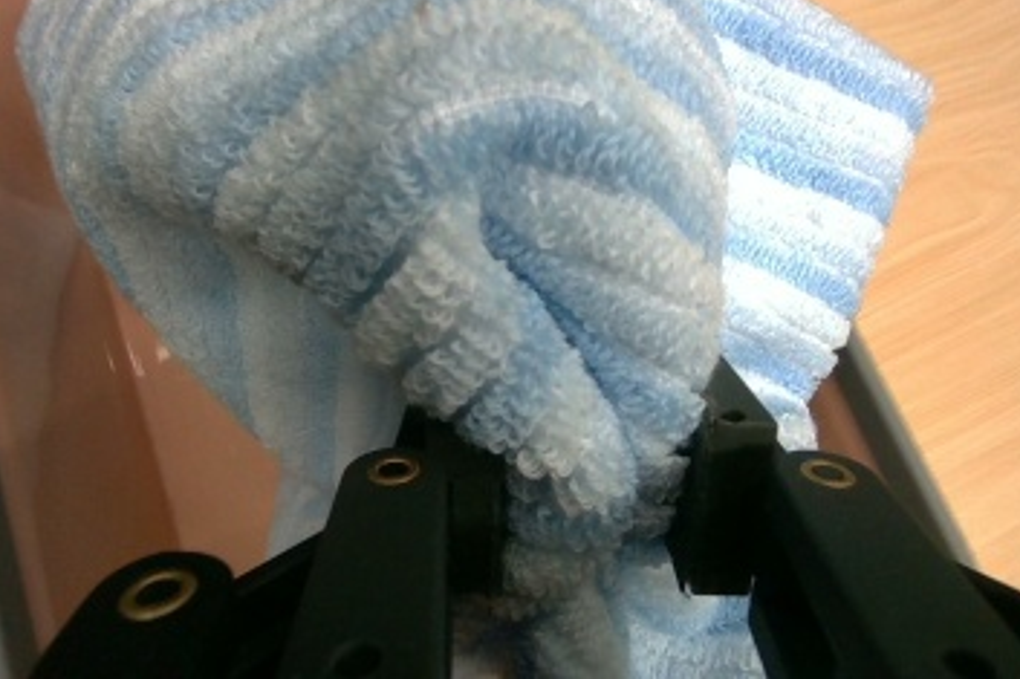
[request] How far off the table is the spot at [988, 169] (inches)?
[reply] 0.0
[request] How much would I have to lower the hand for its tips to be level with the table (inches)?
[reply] 4.5
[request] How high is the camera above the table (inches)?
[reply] 8.7
